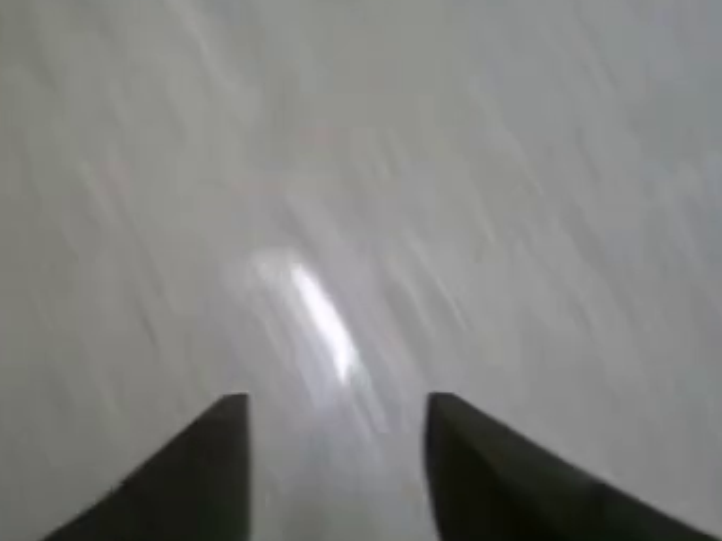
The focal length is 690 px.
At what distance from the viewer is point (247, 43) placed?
20.1 centimetres

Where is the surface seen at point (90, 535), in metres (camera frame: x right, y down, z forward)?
(-0.025, 0.024, 0.060)

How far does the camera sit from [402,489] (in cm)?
17.4

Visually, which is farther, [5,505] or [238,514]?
[5,505]

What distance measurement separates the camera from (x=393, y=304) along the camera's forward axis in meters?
0.187

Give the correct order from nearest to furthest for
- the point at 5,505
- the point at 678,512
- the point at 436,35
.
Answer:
the point at 5,505
the point at 678,512
the point at 436,35

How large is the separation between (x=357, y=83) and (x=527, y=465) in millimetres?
145

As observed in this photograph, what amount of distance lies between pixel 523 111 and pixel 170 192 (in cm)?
10.3

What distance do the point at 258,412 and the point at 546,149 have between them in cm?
11.0

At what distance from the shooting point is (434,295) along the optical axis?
0.189 metres

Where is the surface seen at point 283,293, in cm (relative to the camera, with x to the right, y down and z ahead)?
(-2.1, 0.6, 18.3)

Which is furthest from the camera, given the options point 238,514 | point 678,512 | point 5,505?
point 678,512

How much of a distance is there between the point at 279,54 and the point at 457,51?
52mm

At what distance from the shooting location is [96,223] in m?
0.180

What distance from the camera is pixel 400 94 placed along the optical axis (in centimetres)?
20.5

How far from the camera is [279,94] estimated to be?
199 mm

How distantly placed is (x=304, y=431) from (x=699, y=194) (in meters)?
0.131

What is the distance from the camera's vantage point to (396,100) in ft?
0.668

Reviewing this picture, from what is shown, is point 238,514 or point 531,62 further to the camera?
point 531,62

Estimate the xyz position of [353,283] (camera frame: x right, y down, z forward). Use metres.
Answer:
(-0.003, 0.004, 0.187)

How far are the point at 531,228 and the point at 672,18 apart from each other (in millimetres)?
84

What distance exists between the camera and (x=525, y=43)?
0.216m

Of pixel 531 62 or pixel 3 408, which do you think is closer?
pixel 3 408
